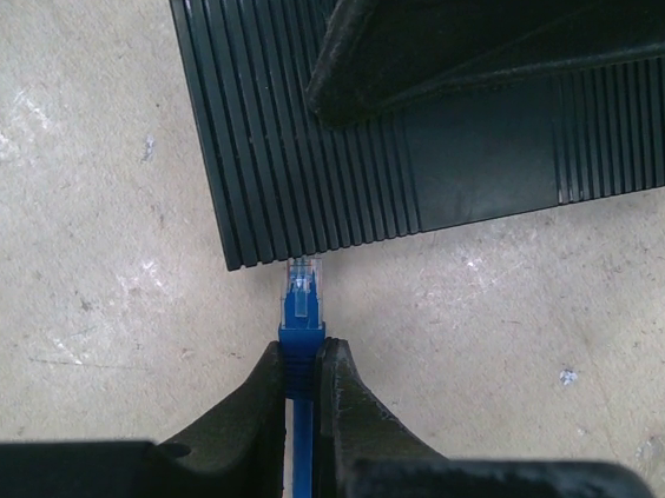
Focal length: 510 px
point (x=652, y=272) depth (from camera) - 16.9 centimeters.
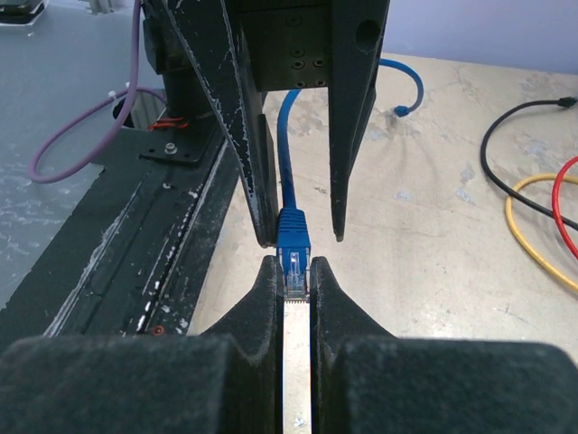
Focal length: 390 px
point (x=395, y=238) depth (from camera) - 38.5 centimeters.
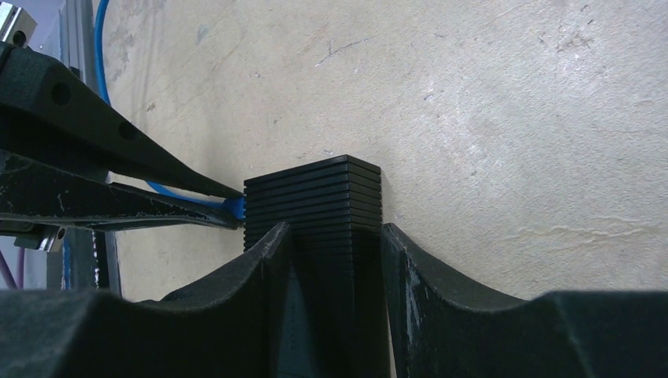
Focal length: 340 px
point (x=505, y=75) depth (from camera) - 13.6 centimeters.
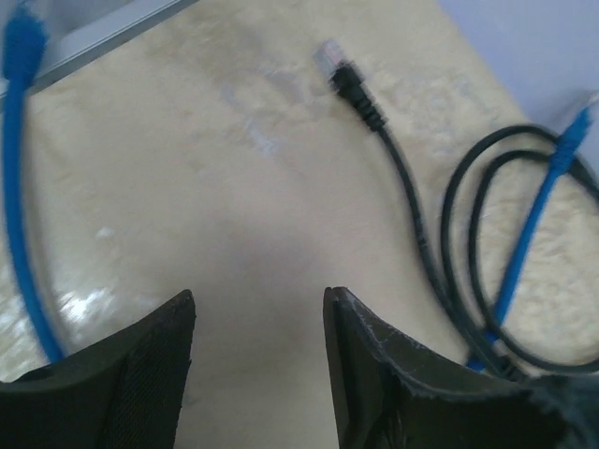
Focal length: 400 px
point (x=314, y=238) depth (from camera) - 17.1 centimeters.
